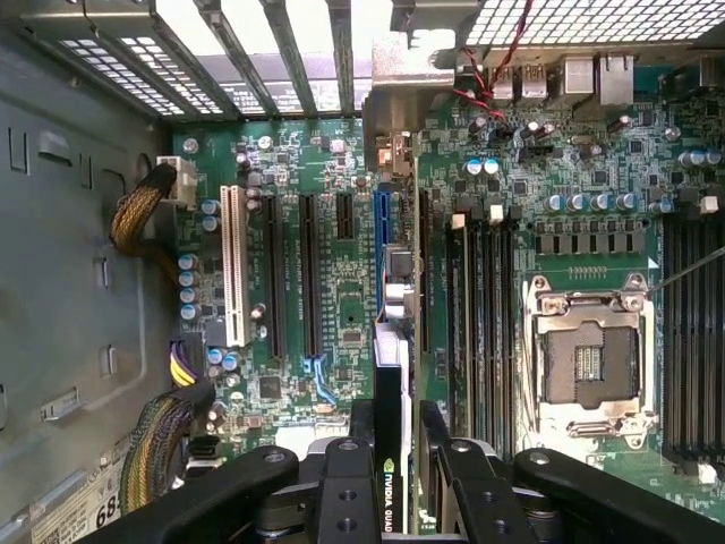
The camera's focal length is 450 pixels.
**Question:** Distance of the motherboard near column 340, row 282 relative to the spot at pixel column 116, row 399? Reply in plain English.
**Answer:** The straight-line distance between the spot at pixel column 116, row 399 and the motherboard near column 340, row 282 is 122 millimetres.

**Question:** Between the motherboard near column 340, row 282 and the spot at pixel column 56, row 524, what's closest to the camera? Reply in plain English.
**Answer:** Between the motherboard near column 340, row 282 and the spot at pixel column 56, row 524, the lens is nearest to the spot at pixel column 56, row 524.

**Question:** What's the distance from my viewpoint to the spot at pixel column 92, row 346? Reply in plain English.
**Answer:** Seen from the camera, the spot at pixel column 92, row 346 lies at a depth of 183 millimetres.

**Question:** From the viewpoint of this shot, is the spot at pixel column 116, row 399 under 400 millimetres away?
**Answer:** yes

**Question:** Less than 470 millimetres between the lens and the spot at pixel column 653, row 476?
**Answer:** yes

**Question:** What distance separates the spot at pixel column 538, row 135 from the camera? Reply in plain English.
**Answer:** The photo places the spot at pixel column 538, row 135 at a depth of 241 millimetres.

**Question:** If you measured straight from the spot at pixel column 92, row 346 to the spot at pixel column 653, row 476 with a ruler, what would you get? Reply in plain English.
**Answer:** Between the spot at pixel column 92, row 346 and the spot at pixel column 653, row 476, the distance is 304 millimetres.

